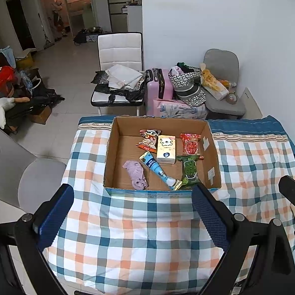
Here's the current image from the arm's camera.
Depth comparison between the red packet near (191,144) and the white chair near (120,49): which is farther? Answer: The white chair.
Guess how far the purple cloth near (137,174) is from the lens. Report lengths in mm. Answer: 466 mm.
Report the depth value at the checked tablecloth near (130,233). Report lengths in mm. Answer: 403 mm.
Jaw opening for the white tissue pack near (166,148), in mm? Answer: 66 mm.
